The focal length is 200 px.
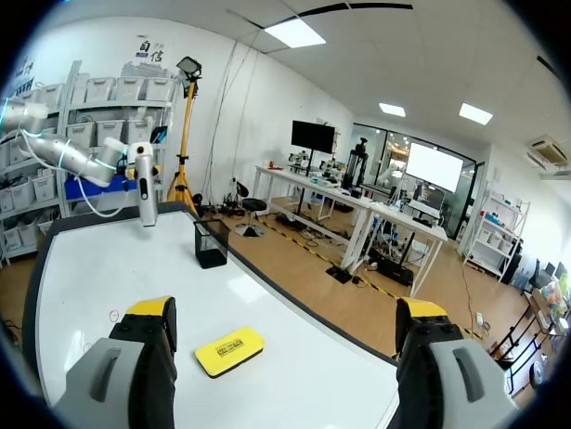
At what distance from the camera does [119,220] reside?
0.519 meters

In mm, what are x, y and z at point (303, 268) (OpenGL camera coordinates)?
(175, -538, -1887)

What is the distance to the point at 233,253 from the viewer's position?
550mm

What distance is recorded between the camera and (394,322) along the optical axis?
1.279 meters

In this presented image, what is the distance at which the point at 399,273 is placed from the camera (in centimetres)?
192.5

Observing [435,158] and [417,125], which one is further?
[417,125]

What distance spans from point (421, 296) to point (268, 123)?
3418 mm

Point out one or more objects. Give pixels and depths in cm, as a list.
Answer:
- box [209, 244]: 43.2 cm
- eraser [229, 350]: 23.5 cm
- held probe [147, 197]: 40.5 cm

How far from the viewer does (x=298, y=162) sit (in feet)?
10.500

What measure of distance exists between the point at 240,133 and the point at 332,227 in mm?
2109

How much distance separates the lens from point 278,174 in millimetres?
2300

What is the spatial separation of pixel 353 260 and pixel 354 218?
189.4cm

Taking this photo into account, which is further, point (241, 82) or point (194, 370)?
point (241, 82)

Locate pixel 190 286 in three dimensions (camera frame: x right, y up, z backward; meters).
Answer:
(-0.209, -0.158, -0.375)

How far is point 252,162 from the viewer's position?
10.393ft

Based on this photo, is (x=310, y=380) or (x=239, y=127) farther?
(x=239, y=127)

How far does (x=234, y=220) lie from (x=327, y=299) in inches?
65.39

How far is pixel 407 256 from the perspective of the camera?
240.1 centimetres
